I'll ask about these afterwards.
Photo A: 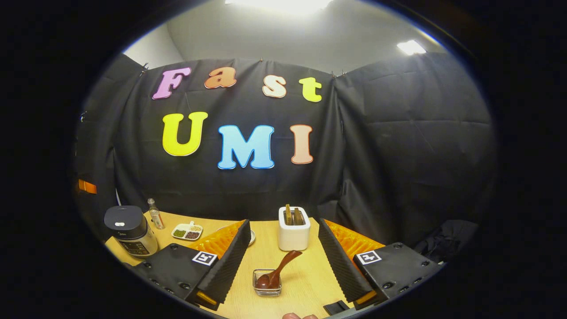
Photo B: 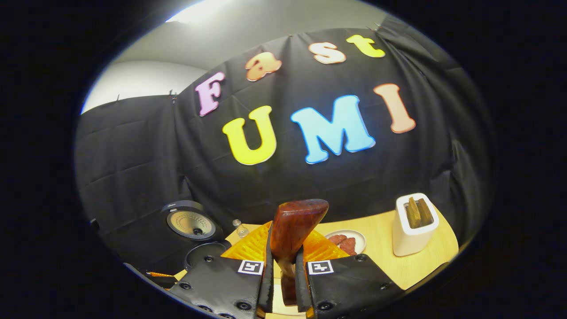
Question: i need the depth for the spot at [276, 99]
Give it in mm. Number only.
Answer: 718

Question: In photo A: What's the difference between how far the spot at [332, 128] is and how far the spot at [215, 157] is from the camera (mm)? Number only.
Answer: 272

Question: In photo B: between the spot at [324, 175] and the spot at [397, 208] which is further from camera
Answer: spot at [324, 175]

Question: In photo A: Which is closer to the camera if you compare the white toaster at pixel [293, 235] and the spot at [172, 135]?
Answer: white toaster at pixel [293, 235]

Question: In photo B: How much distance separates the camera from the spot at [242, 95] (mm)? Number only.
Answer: 760

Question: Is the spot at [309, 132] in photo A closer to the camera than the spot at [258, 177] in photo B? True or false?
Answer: false

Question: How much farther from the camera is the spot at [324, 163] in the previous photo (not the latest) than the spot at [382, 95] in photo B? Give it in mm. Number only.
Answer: 536

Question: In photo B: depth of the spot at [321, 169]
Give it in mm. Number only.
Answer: 736

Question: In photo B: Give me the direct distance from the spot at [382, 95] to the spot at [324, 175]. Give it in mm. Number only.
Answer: 642

